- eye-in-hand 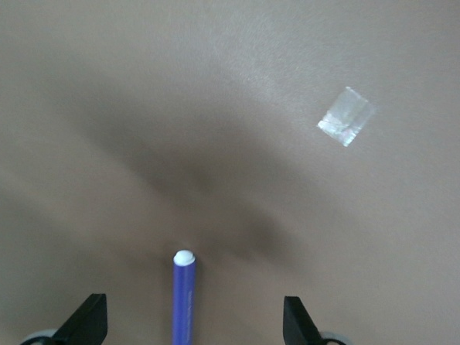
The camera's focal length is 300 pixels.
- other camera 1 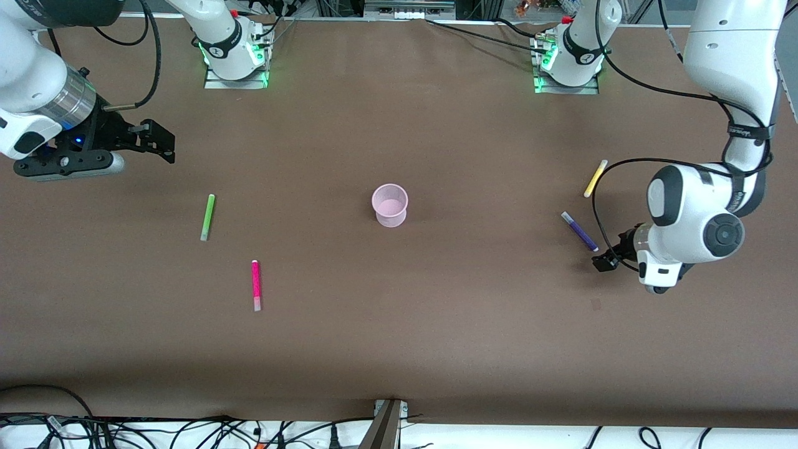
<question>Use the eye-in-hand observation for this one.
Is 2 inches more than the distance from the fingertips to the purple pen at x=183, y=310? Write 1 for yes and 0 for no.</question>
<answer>0</answer>
